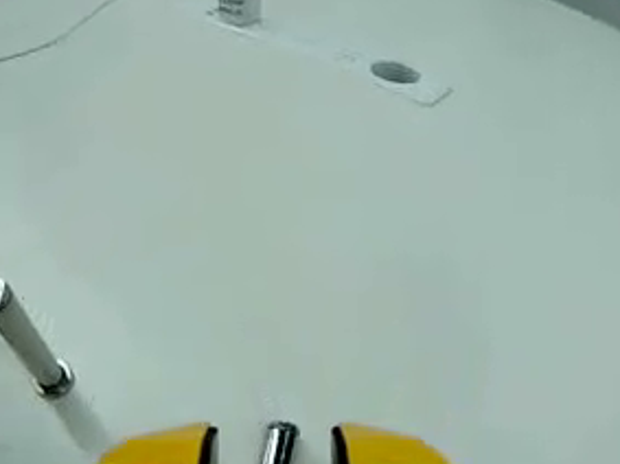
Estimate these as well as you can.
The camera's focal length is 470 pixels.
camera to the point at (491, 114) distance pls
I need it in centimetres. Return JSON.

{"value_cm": 32.6}

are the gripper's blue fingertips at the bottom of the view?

they're at the bottom, but they're yellow, not blue

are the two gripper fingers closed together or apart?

apart

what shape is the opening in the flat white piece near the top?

round

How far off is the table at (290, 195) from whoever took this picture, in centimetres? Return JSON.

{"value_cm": 24.2}

